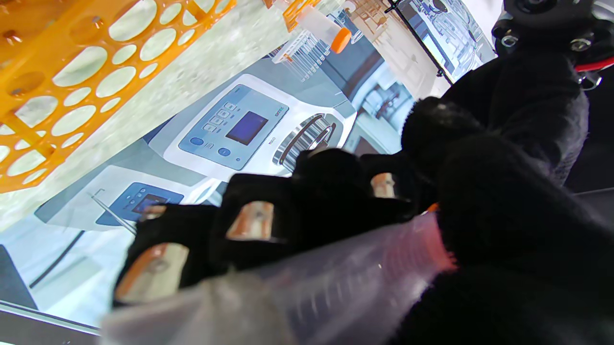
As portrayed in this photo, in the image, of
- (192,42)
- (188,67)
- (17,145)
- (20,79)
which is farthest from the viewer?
(188,67)

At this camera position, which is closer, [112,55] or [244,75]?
[112,55]

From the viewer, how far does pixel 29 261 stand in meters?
0.425

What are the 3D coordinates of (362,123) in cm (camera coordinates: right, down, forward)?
(24.7, -21.4, 112.6)

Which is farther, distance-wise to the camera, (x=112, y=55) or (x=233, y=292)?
(x=112, y=55)

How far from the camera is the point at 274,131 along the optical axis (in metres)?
0.814

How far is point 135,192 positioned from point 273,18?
0.447m

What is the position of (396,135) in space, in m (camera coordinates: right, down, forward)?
(0.442, -0.183, 1.264)

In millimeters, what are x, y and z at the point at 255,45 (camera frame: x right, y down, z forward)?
(-101, -262, 534)

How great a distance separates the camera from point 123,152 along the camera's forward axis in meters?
0.560

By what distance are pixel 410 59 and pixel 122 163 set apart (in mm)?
2639

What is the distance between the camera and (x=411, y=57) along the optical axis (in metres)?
2.538

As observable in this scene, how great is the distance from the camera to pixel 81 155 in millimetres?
338

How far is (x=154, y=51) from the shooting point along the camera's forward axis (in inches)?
6.89

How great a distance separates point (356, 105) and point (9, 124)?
1.123m

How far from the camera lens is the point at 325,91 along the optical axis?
105.7 cm

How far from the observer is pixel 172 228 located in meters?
0.075

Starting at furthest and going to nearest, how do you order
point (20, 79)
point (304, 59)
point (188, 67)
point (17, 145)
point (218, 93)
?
1. point (304, 59)
2. point (218, 93)
3. point (188, 67)
4. point (17, 145)
5. point (20, 79)

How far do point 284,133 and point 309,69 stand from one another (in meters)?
0.376

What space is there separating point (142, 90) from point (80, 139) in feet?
0.523

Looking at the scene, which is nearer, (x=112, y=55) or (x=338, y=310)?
(x=338, y=310)

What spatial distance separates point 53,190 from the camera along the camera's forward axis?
0.354 meters

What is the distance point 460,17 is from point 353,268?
283.6 centimetres
